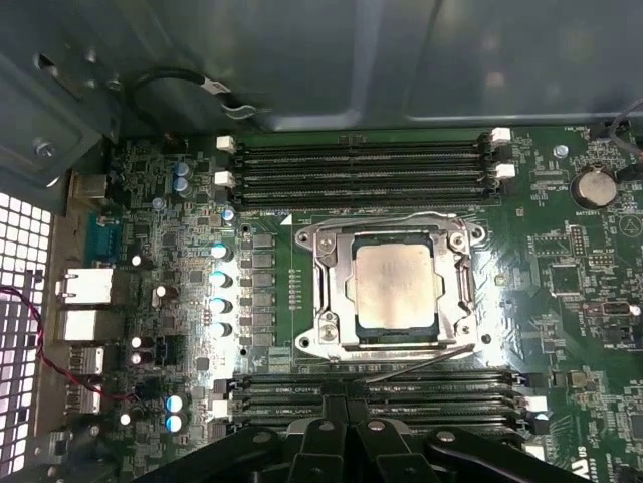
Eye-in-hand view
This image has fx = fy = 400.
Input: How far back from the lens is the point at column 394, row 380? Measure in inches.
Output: 8.0 in
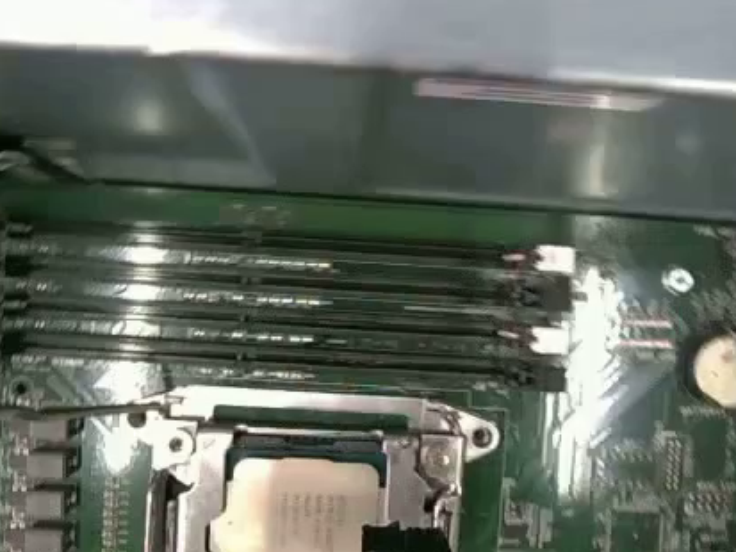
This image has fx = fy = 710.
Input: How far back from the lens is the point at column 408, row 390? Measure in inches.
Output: 7.6 in
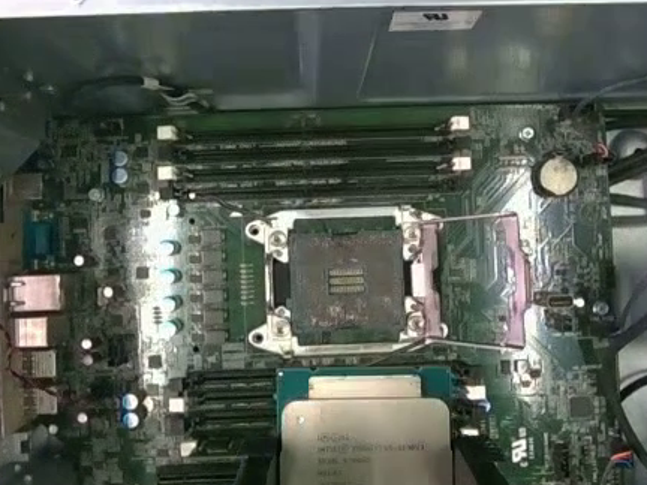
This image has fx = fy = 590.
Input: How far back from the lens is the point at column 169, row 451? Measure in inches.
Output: 12.2 in
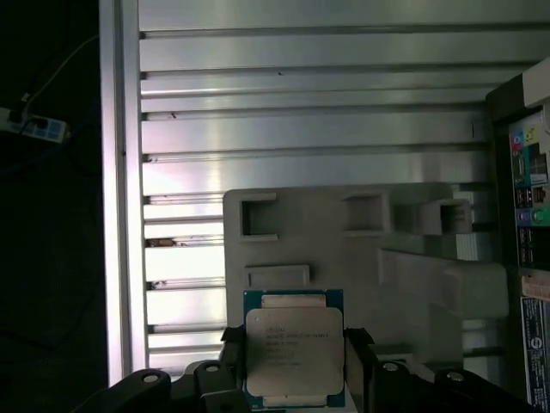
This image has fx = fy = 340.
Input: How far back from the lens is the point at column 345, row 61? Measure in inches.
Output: 13.0 in
